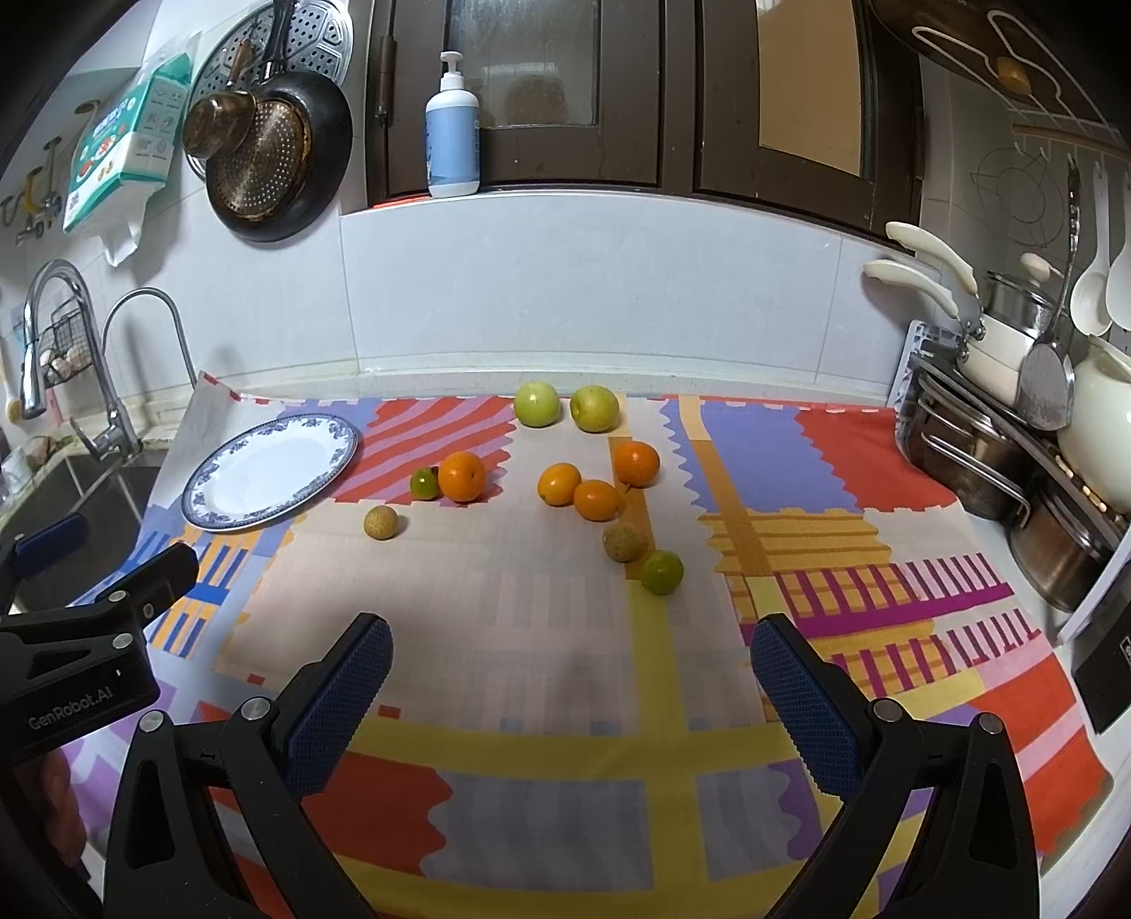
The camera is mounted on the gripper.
Suppose the blue-and-white patterned plate located at 276,464 and a cup placed at the exact middle of the image trade positions. Which way does the blue-and-white patterned plate located at 276,464 travel, right or left?
1. left 2. right
Answer: 2
Which way should the camera pan to bring the blue-and-white patterned plate located at 276,464 to the middle of the frame: right or left?
1. left 2. right
Answer: 1
